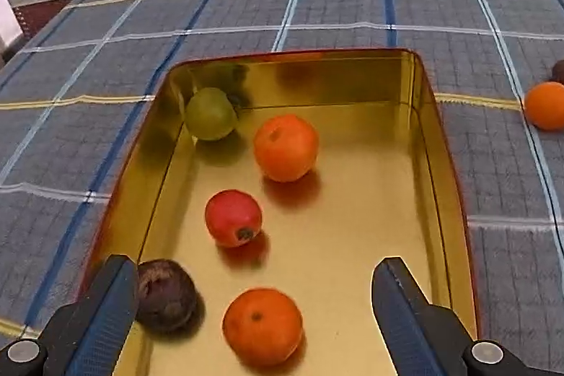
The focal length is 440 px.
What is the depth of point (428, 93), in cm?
24.9
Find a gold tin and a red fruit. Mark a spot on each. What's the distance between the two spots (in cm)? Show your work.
Gold tin: pixel (443, 166), depth ~ 22.2 cm
Red fruit: pixel (231, 218), depth ~ 23.6 cm
Difference across the image ~ 11.7 cm
Depth difference = 23.6 - 22.2 = 1.4 cm
Distance = sqrt(difference across the image**2 + depth difference**2) = sqrt(11.7**2 + 1.4**2) = 11.8 cm
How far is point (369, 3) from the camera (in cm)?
43.5
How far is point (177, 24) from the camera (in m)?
0.469
